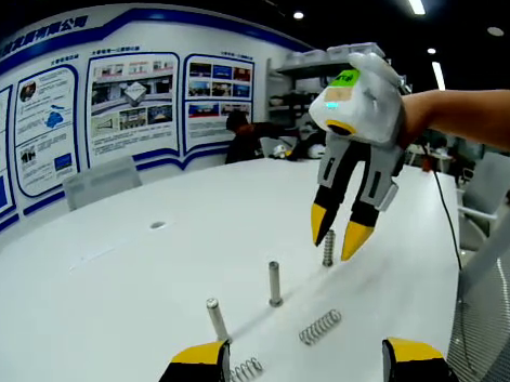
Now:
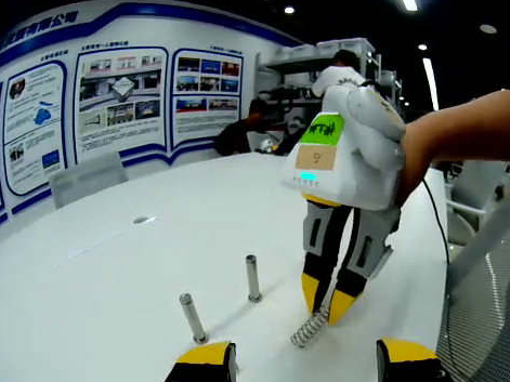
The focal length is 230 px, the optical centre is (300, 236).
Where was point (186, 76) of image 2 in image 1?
[198, 81]
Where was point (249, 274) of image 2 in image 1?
[271, 279]
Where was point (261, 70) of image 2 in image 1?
[272, 76]
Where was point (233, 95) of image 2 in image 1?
[245, 101]
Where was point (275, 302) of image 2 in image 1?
[294, 306]
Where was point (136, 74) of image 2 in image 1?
[148, 79]
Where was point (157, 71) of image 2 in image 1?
[169, 77]
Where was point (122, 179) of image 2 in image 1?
[137, 182]
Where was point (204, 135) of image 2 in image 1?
[216, 140]
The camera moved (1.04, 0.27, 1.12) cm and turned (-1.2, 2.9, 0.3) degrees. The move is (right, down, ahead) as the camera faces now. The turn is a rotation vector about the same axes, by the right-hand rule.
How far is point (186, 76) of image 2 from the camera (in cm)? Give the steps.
Match in image 1: (198, 81)
Lens distortion: too large to triangulate
Estimated depth ~ 163.1 cm
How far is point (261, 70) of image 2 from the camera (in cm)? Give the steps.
Match in image 1: (272, 76)
Lens distortion: too large to triangulate
Estimated depth ~ 232.1 cm
